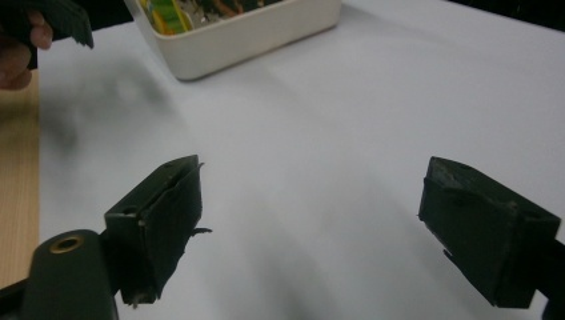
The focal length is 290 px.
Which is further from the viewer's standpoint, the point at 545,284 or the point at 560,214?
the point at 560,214

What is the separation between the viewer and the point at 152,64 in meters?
0.329

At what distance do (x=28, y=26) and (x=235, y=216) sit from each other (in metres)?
0.206

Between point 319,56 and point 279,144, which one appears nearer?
point 279,144

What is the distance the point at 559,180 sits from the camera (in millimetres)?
177

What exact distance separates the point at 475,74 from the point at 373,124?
123mm

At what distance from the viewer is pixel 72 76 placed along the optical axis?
1.072ft

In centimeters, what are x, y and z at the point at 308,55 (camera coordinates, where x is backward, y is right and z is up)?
(-31.4, 2.9, 11.3)

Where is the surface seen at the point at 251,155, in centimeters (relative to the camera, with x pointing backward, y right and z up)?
(-21.5, -2.3, 0.3)

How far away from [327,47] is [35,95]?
0.339 m

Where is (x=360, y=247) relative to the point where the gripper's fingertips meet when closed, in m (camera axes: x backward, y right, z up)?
(-0.046, 0.034, -0.042)

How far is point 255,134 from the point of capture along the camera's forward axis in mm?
231

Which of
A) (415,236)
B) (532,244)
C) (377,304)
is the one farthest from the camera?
(415,236)

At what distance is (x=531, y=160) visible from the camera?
19.0 centimetres

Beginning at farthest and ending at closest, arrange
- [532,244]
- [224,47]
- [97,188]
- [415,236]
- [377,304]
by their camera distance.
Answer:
[224,47]
[97,188]
[415,236]
[377,304]
[532,244]

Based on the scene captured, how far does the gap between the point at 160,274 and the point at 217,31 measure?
0.817ft

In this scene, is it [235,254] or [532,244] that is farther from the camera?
[235,254]

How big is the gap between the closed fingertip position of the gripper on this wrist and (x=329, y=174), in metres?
0.087

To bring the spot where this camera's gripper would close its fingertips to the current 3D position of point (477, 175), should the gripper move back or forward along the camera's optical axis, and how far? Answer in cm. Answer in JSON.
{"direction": "back", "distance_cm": 3.2}

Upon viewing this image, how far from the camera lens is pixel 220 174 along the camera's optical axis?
20.5 centimetres

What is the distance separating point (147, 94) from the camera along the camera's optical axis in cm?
28.7

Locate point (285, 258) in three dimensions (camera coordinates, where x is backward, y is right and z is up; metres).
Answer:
(-0.158, 0.002, -0.054)

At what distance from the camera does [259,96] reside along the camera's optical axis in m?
0.267

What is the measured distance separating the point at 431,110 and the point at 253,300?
19.6cm

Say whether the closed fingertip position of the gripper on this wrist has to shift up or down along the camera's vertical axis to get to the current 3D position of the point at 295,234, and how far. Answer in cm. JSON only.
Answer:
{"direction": "down", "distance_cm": 3.7}

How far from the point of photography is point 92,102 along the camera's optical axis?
285 mm
